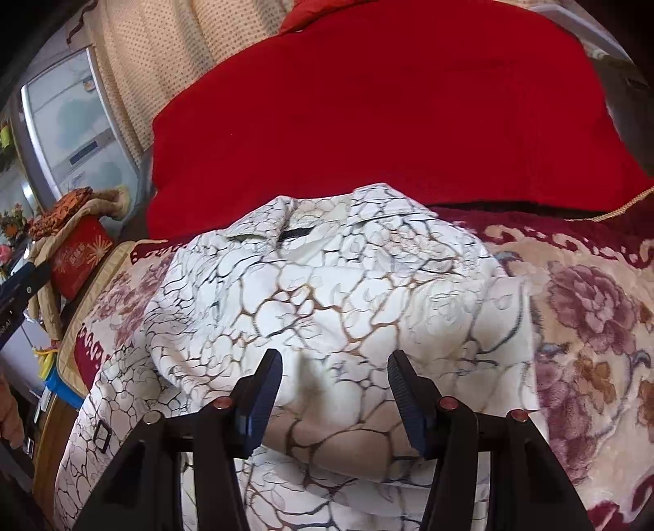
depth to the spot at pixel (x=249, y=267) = 21.3 cm
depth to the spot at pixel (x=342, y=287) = 18.7 cm
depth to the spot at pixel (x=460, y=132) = 32.2 cm
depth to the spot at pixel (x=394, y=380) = 10.4 cm
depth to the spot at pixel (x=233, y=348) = 18.1 cm
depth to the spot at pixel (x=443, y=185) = 35.3 cm
